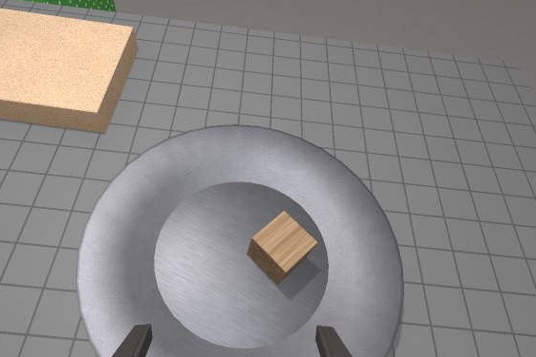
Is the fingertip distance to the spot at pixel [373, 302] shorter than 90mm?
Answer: nope
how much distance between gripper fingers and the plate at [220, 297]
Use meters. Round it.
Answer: 0.11m
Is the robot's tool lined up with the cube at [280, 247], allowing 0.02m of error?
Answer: nope
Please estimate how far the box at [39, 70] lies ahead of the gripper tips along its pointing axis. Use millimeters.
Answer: 232mm
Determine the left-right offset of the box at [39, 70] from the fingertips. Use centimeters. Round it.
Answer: 21cm to the left
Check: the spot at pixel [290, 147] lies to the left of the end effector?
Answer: nope
